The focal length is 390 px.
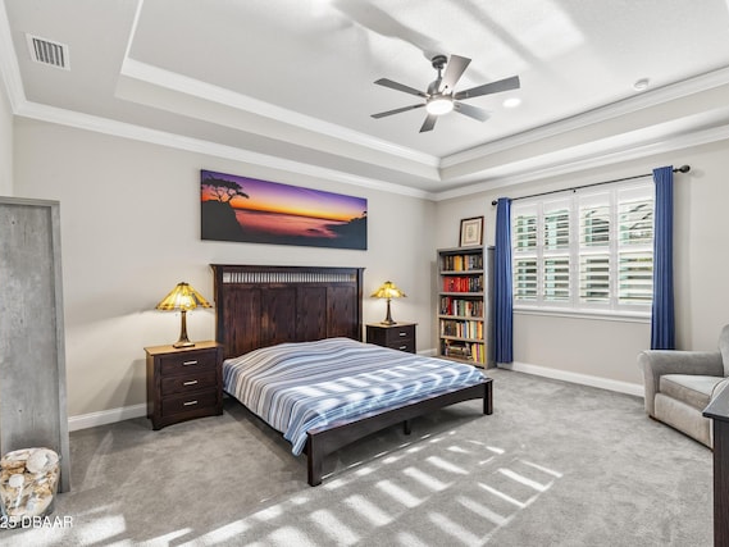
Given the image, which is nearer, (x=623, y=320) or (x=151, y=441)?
(x=151, y=441)

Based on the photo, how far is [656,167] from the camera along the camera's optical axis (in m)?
4.10

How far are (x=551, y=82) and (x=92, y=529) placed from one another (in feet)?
14.6

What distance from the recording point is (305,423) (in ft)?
8.49

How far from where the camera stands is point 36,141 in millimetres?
3361

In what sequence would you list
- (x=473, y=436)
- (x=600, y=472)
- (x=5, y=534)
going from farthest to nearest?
(x=473, y=436)
(x=600, y=472)
(x=5, y=534)

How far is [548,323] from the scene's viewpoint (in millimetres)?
5036

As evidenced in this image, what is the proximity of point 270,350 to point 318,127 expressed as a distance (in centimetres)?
244

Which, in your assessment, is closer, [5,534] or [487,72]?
[5,534]

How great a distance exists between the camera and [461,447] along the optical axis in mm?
2971

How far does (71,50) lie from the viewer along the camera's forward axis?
2576 mm

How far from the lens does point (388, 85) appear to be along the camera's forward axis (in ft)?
8.84

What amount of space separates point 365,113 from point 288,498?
11.4 ft

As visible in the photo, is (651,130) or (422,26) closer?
(422,26)

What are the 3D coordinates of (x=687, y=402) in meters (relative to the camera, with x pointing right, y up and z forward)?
(2.59, -1.04, 3.06)

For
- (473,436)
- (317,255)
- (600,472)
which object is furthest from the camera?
(317,255)

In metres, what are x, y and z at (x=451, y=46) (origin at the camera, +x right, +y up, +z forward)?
(0.65, 1.68, 2.90)

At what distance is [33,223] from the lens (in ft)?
8.03

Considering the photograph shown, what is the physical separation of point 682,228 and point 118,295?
5.57 metres

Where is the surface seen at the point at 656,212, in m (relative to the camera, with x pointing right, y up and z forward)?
(3.06, 0.64, 4.00)

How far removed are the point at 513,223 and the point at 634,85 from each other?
2.30m

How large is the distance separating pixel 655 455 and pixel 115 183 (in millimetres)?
4990

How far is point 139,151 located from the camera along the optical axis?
12.6ft
